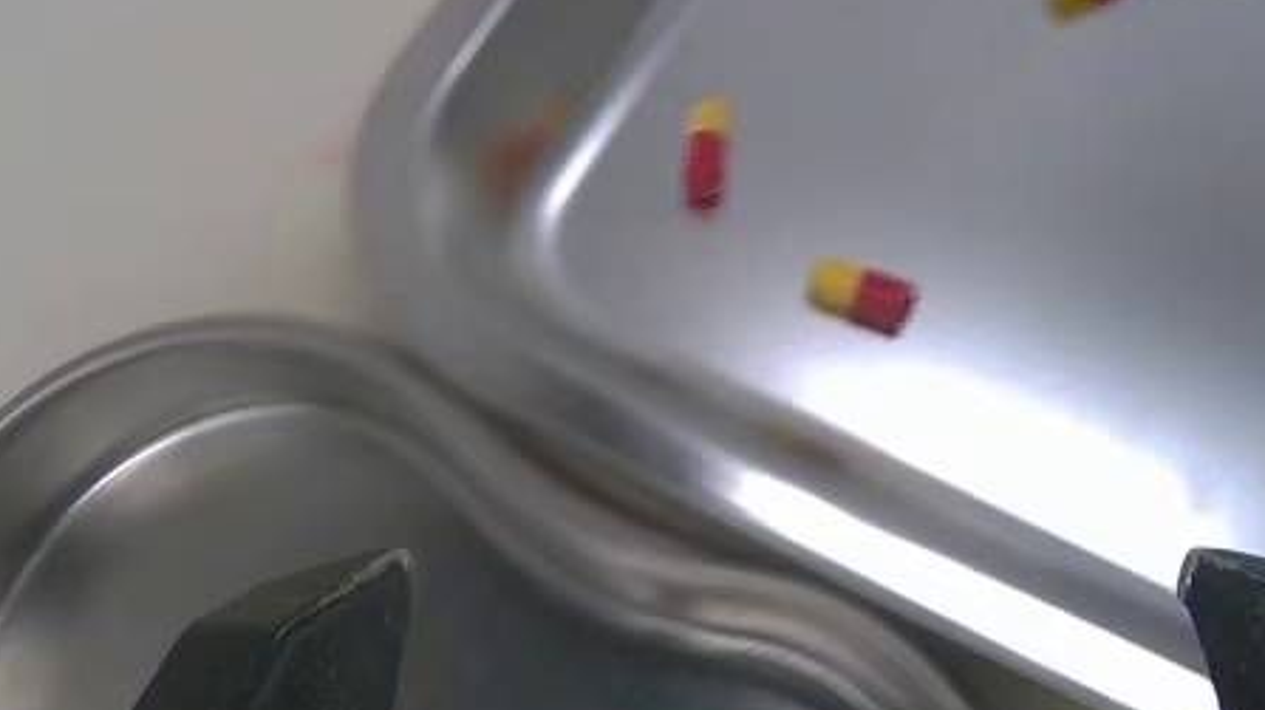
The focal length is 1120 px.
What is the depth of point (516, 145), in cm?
21.1
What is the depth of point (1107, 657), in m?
0.145
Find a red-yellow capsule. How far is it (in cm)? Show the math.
Location: (875, 298)
Endpoints: (810, 279), (912, 313)
Span in the image = √((912 - 810)² + (313 - 279)²) = 108 px
Physical span ≈ 1.9 cm
Depth = focal length × physical span / span in the image = 1120 × 1.9 / 108 = 19.7 cm
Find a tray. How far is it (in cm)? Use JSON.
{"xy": [1170, 227], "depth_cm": 20.3}
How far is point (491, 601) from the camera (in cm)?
17.7
